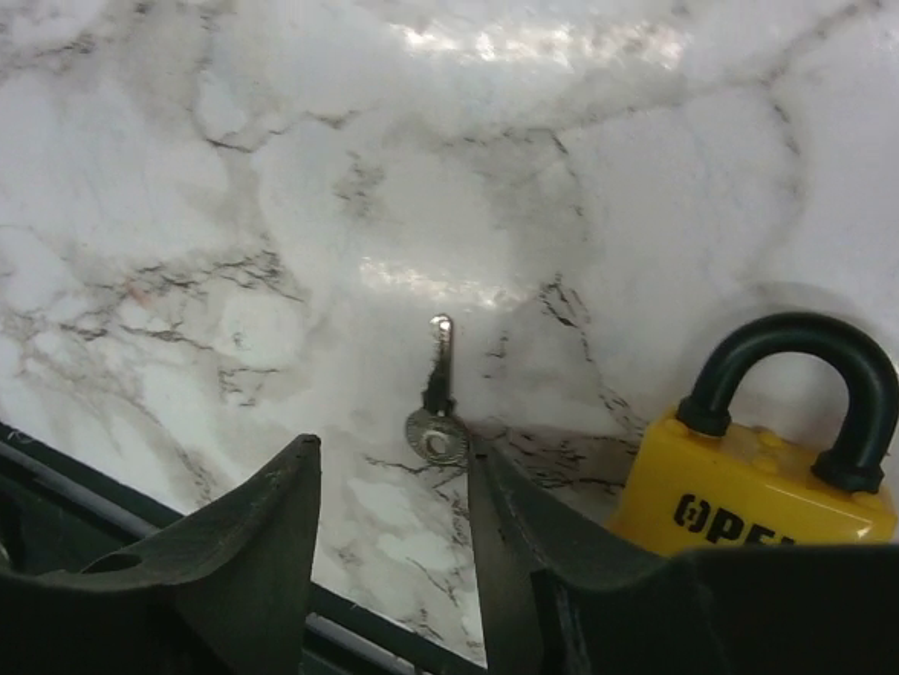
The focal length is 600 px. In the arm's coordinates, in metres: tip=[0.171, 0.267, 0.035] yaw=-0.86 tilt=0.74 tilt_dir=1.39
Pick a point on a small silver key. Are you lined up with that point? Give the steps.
Small silver key: pixel (436, 435)
Spot straight below the gripper: (438, 417)
Error right in the image ≈ -0.001 m
Error up in the image ≈ -0.006 m
Image right, in the arm's axes = (cos(yaw), sin(yaw)) = (cos(-0.86), sin(-0.86)) = (0.652, -0.758)
Image up, in the arm's axes = (-sin(yaw), cos(yaw)) = (0.758, 0.652)
Move = error right × image right + error up × image up = -0.001 × (0.652, -0.758) + (-0.006) × (0.758, 0.652) = (-0.005, -0.003) m
New position = tip + move = (0.171, 0.267) + (-0.005, -0.003) = (0.166, 0.264) m
Length of the move = √((-0.005)² + (-0.003)²) = 0.006 m
Lined up (within 0.02 m)? 0.006 < 0.02, so yes
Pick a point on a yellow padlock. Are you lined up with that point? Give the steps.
Yellow padlock: pixel (714, 481)
Spot straight below the gripper: (438, 417)
Error right in the image ≈ 0.072 m
Error up in the image ≈ 0.010 m, ignoring height (the point only appears below the landing spot because of the viewpoint)
Image right, in the arm's axes = (cos(yaw), sin(yaw)) = (cos(-0.86), sin(-0.86)) = (0.652, -0.758)
Image up, in the arm's axes = (-sin(yaw), cos(yaw)) = (0.758, 0.652)
Move = error right × image right + error up × image up = 0.072 × (0.652, -0.758) + 0.010 × (0.758, 0.652) = (0.055, -0.048) m
New position = tip + move = (0.171, 0.267) + (0.055, -0.048) = (0.226, 0.219) m
Length of the move = √(0.055² + (-0.048)²) = 0.073 m
Lined up (within 0.02 m)? 0.073 ≥ 0.02, so no
